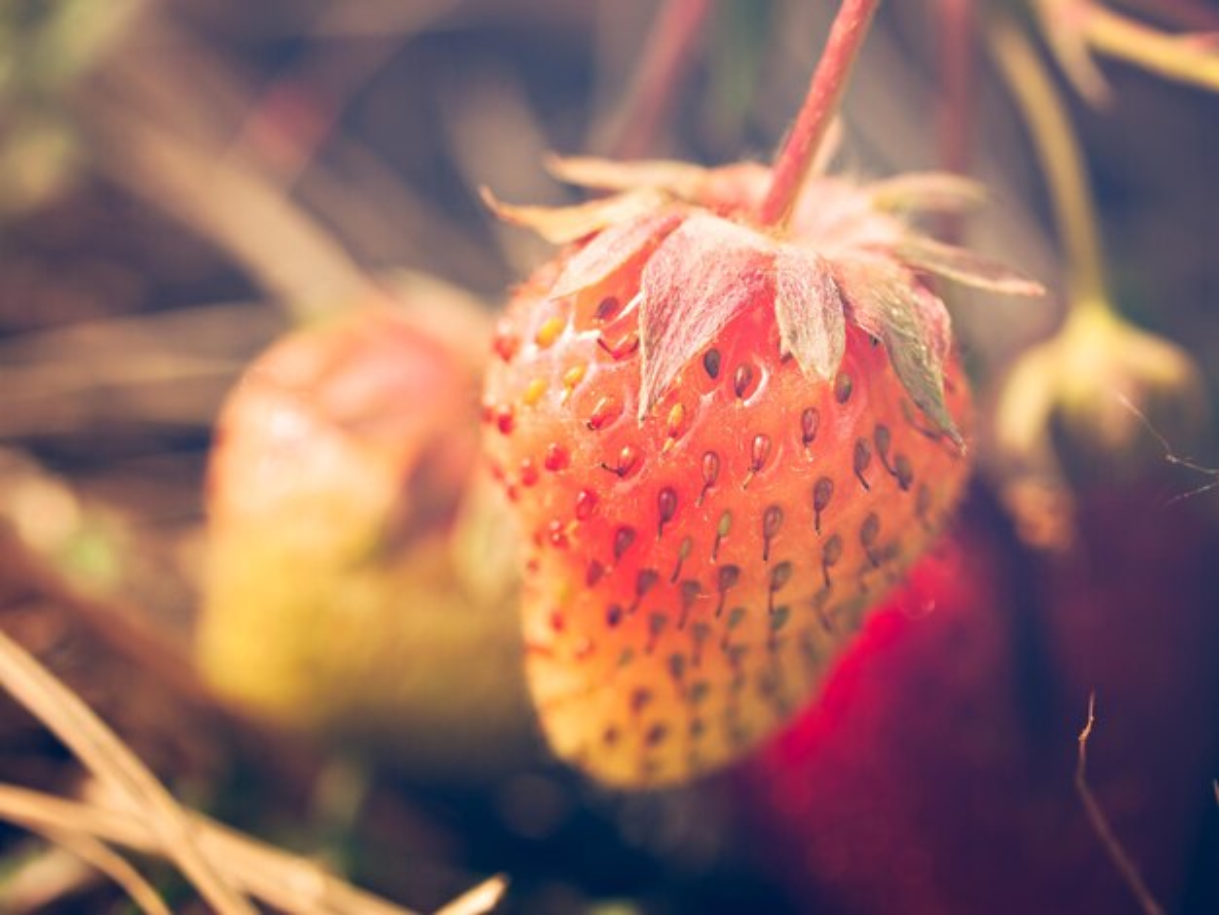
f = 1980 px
Query: So how far is the strawberry calyx at (783, 263) from the ripe red strawberry at (719, 448)?
Result: 1.0 centimeters
Query: Given the plant stem at (1056, 160) and the ripe red strawberry at (719, 448), return the one closer to the camera.
Result: the ripe red strawberry
Query: How far away does the strawberry calyx at (783, 263) sit from the point where this was shot?
Result: 9.5 centimeters
